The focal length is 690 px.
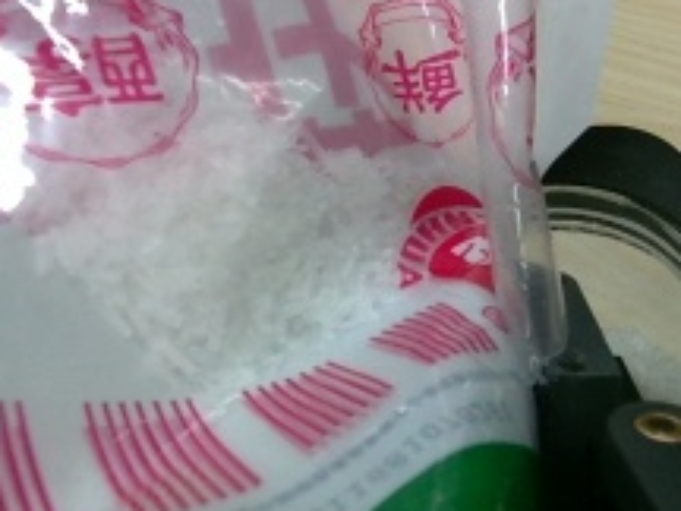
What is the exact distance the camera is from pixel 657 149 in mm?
115

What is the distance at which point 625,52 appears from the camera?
26.2cm

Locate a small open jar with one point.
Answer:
[657,288]

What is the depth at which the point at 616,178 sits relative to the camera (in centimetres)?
10.9

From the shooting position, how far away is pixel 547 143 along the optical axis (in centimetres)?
10.7

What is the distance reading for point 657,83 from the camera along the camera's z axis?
24.5 centimetres

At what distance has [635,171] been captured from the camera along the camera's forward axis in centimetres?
11.5
